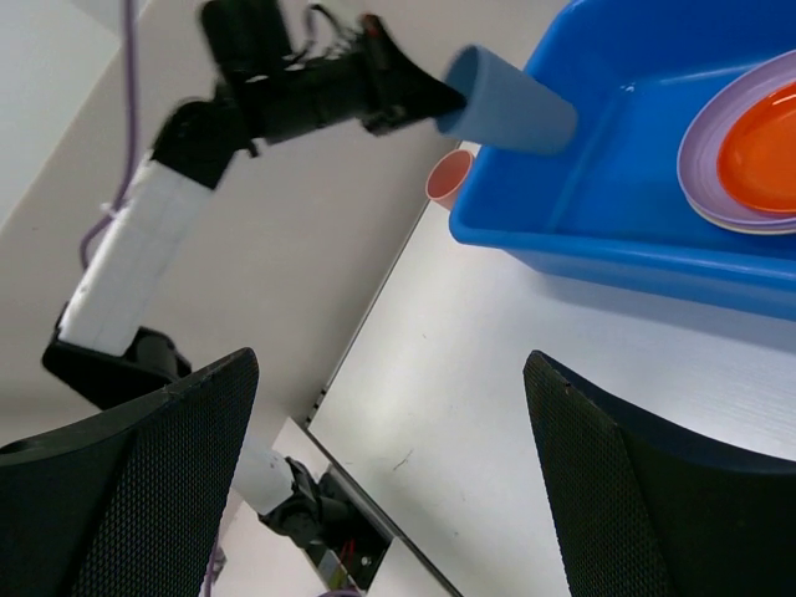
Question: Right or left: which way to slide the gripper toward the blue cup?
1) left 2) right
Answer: 2

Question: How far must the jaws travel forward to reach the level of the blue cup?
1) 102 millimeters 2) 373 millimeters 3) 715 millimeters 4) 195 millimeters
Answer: 2

